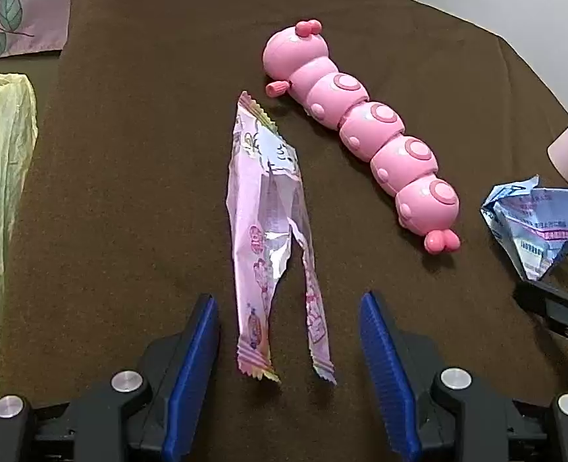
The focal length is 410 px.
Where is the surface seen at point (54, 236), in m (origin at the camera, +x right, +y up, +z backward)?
(-0.082, -0.003, -0.128)

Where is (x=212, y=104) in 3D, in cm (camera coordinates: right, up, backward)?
(-3.5, 6.2, -19.0)

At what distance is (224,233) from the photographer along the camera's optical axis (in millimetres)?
152

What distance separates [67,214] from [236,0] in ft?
0.712

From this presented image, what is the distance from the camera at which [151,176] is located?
0.155 meters

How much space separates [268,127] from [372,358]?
0.098 m

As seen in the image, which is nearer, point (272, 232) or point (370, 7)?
point (272, 232)

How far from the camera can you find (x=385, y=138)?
0.185m

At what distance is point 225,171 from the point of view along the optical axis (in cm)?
16.9

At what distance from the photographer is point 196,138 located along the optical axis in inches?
6.87

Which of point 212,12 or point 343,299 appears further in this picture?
point 212,12

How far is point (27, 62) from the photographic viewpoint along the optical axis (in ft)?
1.526

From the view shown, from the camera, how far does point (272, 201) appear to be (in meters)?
0.145

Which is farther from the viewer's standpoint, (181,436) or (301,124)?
(301,124)

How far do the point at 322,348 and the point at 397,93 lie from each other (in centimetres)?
19.7

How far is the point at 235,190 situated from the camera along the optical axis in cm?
14.6

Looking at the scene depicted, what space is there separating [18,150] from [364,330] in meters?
0.168
